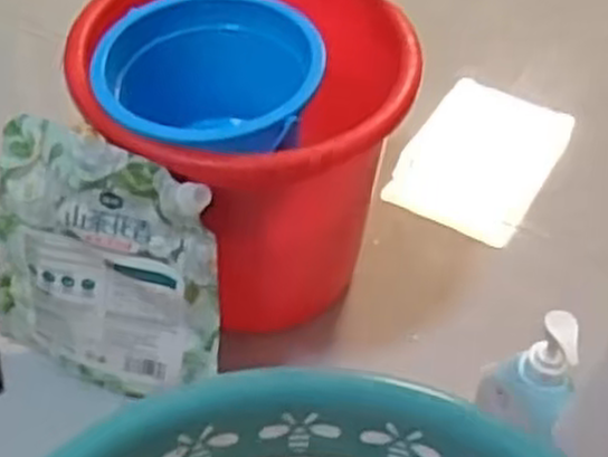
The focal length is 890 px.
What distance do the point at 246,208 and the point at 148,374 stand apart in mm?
229

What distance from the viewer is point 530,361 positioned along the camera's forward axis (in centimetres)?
77.4

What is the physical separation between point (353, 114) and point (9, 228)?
47.1 centimetres

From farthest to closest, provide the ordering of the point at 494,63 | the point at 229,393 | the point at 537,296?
the point at 494,63 > the point at 537,296 > the point at 229,393

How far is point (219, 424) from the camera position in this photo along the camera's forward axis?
488mm

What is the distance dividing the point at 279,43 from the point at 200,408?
18.76 inches

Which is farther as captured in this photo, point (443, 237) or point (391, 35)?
point (443, 237)

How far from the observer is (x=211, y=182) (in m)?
0.734

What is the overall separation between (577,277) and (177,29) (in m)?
0.499

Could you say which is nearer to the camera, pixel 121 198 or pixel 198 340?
pixel 121 198

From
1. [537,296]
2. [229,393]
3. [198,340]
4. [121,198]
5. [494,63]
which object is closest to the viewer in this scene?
[229,393]

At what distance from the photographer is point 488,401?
0.828 m

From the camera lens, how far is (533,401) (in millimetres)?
790

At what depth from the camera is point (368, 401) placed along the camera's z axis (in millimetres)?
491

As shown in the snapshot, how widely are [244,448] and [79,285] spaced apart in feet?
1.271

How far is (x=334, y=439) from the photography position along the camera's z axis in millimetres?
503

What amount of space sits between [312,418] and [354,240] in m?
0.410

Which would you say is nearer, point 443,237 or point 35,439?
point 35,439

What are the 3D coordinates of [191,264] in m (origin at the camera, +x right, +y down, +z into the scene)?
(-0.099, 0.032, 0.789)

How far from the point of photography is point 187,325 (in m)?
0.861

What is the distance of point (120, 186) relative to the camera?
76.3 cm

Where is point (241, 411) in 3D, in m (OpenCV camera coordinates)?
(-0.034, 0.100, 0.489)

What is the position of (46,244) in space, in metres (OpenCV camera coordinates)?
(-0.235, 0.014, 0.816)
